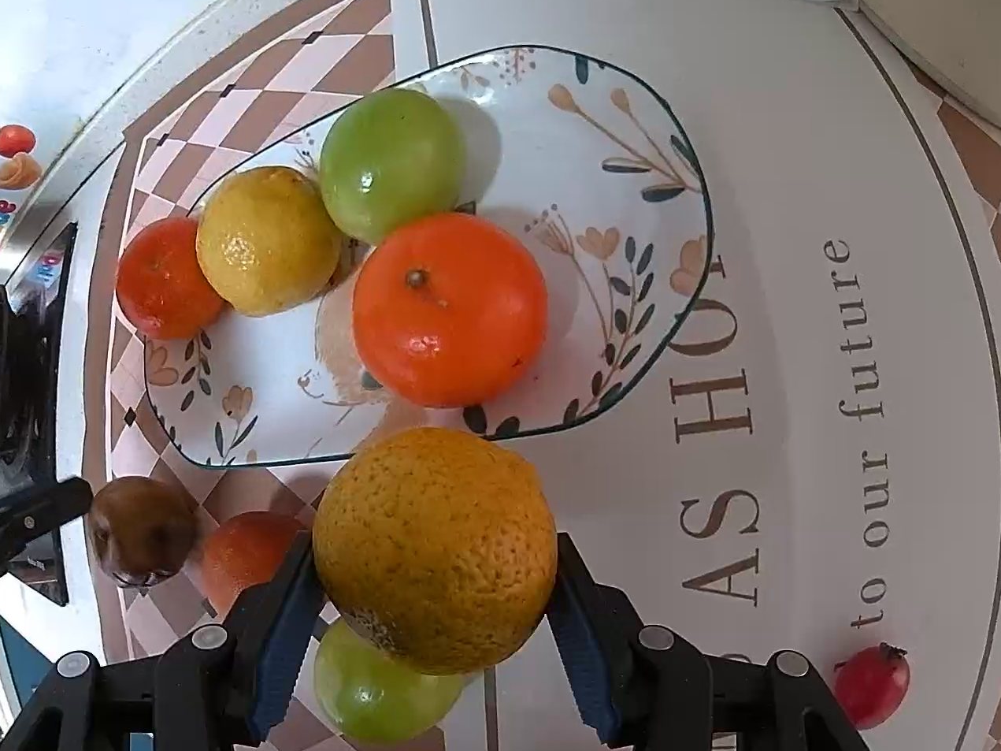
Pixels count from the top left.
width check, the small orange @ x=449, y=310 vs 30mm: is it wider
yes
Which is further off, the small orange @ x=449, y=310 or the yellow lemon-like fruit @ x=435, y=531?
My answer is the small orange.
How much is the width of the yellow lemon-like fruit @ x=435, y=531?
About 5.2cm.
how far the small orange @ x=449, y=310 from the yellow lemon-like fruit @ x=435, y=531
It comes to 6.3cm.
